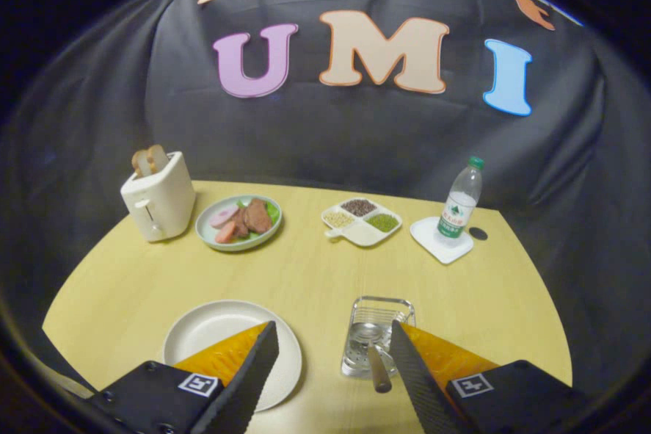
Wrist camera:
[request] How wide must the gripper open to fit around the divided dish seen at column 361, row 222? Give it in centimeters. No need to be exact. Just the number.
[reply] 17
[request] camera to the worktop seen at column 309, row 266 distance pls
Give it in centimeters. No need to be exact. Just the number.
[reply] 45
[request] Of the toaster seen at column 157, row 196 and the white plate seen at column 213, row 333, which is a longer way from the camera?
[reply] toaster
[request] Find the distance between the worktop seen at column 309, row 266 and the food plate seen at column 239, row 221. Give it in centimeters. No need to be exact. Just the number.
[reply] 21
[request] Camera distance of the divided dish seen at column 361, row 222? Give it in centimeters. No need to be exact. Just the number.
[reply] 55
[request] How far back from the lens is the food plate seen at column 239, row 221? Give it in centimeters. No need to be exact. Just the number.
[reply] 51
